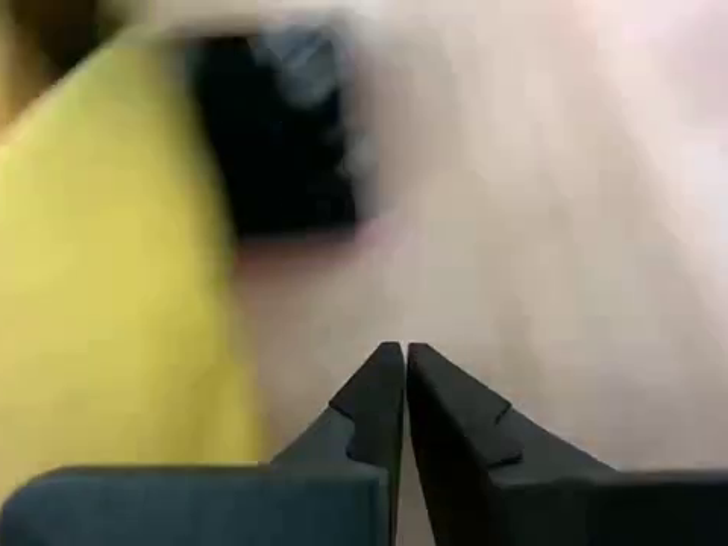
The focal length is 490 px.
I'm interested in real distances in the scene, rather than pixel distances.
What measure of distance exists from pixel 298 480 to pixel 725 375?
5.25 inches

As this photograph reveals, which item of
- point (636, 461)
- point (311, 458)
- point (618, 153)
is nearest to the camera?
point (311, 458)

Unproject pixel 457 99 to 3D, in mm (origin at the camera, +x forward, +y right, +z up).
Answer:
(156, 30, 55)

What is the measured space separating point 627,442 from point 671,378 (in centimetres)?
2.1

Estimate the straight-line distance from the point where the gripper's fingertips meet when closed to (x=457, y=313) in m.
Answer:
0.029

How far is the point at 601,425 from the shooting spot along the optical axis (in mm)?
121

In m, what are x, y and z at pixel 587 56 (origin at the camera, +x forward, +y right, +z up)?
(0.162, 0.074, 0.071)

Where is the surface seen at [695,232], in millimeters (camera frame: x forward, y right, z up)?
(139, 94, 11)

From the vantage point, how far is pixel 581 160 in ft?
0.486

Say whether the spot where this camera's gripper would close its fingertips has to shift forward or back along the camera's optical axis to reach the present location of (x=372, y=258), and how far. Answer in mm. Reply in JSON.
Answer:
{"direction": "forward", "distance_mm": 28}

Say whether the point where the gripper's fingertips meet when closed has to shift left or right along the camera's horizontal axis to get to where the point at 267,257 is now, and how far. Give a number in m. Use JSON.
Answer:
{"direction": "left", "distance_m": 0.036}

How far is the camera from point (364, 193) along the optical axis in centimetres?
14.4

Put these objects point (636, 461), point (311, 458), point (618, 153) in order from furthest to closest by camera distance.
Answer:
point (618, 153)
point (636, 461)
point (311, 458)

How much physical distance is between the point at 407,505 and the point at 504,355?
44mm

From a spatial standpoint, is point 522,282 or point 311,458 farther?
point 522,282

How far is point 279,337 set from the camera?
0.423ft

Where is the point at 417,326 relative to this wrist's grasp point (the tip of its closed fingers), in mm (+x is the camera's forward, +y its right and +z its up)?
(21, 5, 6)

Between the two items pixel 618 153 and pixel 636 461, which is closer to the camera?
pixel 636 461

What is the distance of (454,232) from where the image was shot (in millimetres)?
140

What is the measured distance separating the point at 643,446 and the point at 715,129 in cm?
10.1

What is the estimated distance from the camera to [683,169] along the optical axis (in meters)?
0.147

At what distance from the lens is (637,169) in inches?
5.78

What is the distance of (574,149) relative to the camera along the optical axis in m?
0.150

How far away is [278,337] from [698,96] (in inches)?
5.93

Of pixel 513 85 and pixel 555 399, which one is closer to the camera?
pixel 555 399

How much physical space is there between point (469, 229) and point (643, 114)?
0.070 m

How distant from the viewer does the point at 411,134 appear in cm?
15.2
